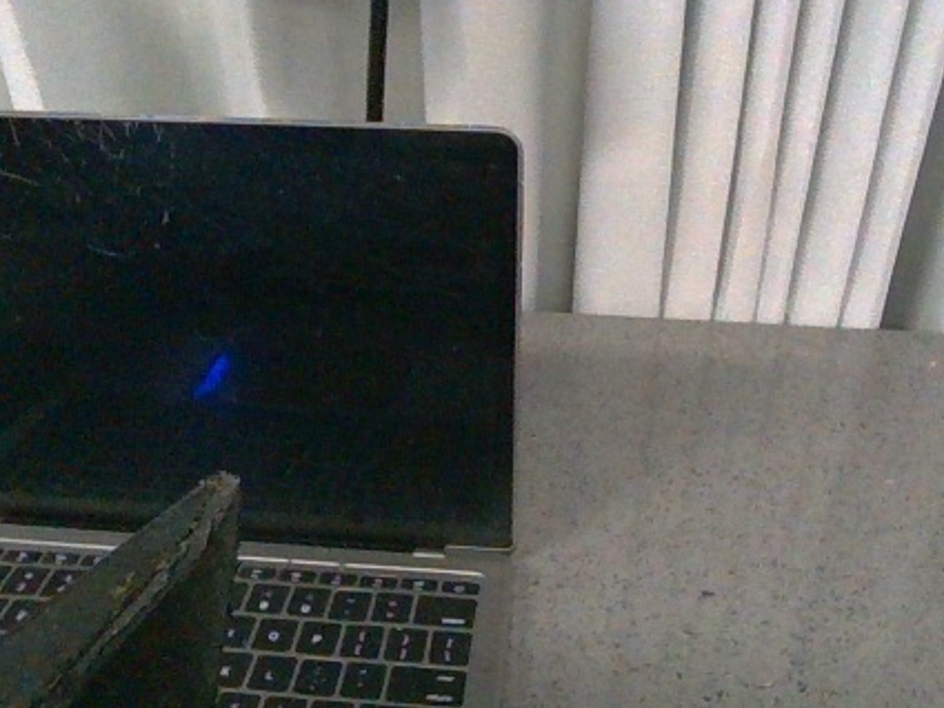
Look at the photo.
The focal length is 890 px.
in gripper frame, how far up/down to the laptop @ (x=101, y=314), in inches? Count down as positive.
4.7

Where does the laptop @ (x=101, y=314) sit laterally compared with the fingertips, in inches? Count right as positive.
-7.3

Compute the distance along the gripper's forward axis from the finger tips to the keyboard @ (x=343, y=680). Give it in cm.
16.2

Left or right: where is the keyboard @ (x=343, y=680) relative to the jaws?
left

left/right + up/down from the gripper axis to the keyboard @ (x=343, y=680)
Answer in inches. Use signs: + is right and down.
[-3.2, 9.8]

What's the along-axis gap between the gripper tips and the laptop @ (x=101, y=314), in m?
0.242

